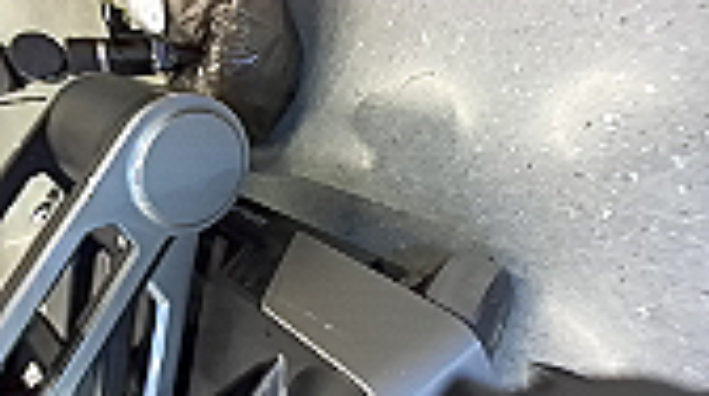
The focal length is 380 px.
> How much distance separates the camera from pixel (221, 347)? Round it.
I'd estimate 36 centimeters.
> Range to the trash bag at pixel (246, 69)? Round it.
It's roughly 51 centimeters from the lens.
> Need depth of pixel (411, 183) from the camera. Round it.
It's roughly 50 centimeters from the lens.
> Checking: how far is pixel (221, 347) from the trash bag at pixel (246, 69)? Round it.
Roughly 35 centimeters.
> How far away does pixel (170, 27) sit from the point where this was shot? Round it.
47 centimeters, roughly.
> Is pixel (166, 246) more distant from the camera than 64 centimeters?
No
